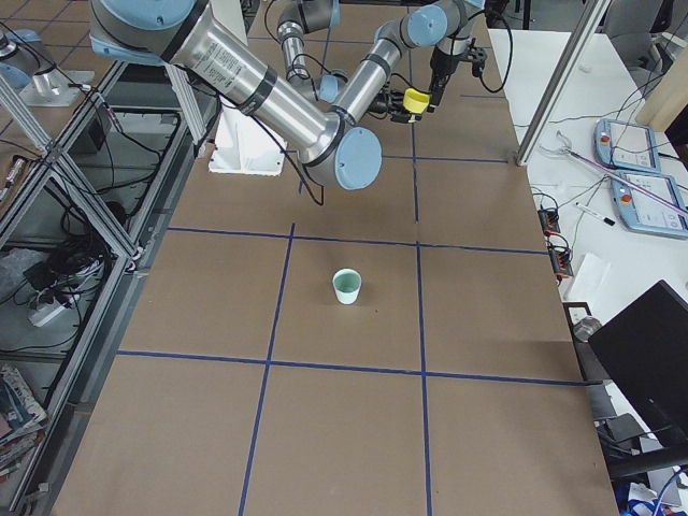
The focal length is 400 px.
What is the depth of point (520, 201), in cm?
134.6
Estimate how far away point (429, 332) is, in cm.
107.0
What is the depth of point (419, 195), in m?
1.361
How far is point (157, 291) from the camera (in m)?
1.139
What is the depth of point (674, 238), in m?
1.381
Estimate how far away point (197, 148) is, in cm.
146.0
